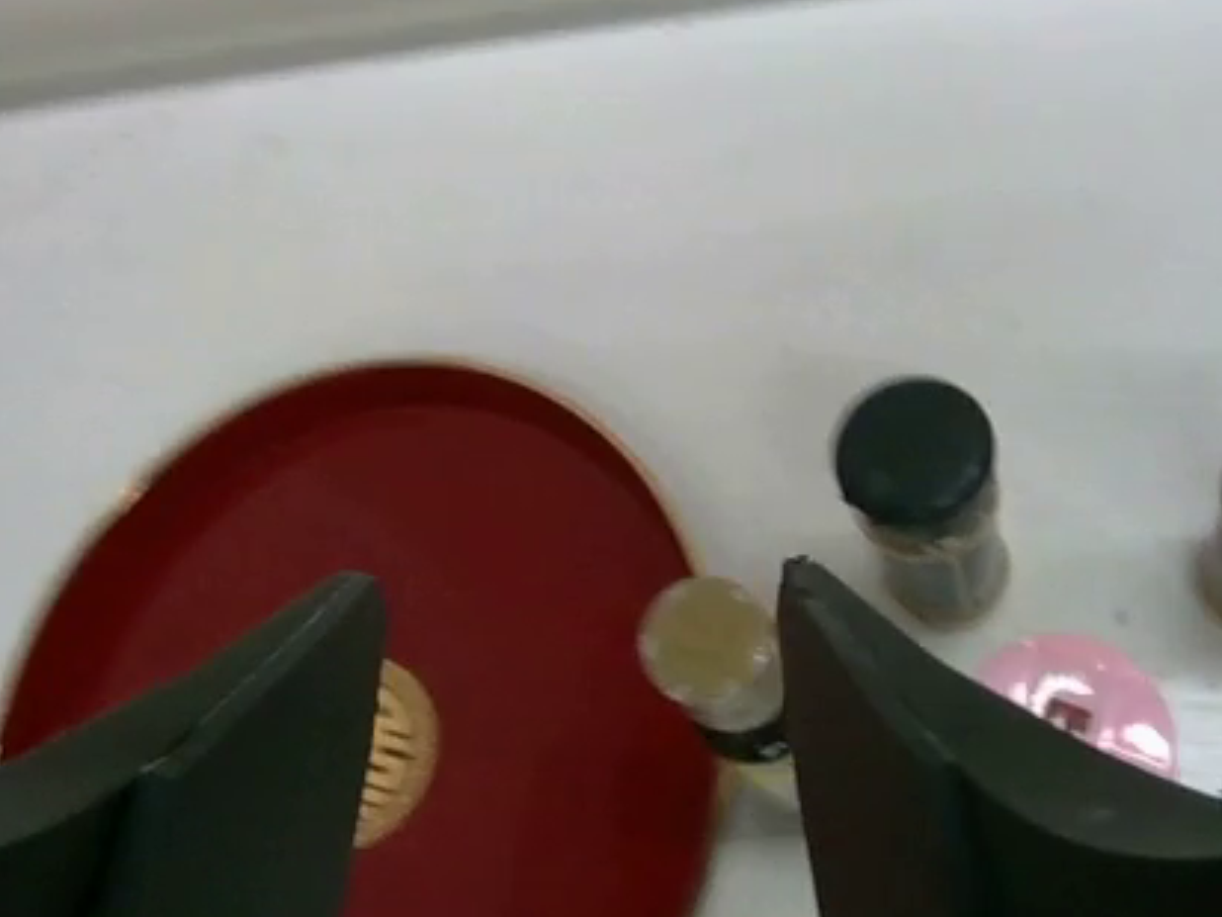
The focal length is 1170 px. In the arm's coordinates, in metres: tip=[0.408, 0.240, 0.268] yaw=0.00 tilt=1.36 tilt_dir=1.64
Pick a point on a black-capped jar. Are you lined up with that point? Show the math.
Black-capped jar: at (917, 479)
Where the gripper would land if it went straight down: (867, 854)
Gap right in the image ≈ 0.036 m
Gap up in the image ≈ 0.074 m
Image right, in the arm's axes = (cos(yaw), sin(yaw)) = (cos(0.00), sin(0.00)) = (1.000, 0.000)
Image up, in the arm's axes = (-sin(yaw), cos(yaw)) = (0.000, 1.000)
Move = gap right × image right + gap up × image up = 0.036 × (1.000, 0.000) + 0.074 × (0.000, 1.000) = (0.036, 0.074) m
Goal = tip + move = (0.408, 0.240) + (0.036, 0.074) = (0.444, 0.314) m
Distance to move = √(0.036² + 0.074²) = 0.082 m
Lined up (within 0.02 m)? 0.082 ≥ 0.02, so no
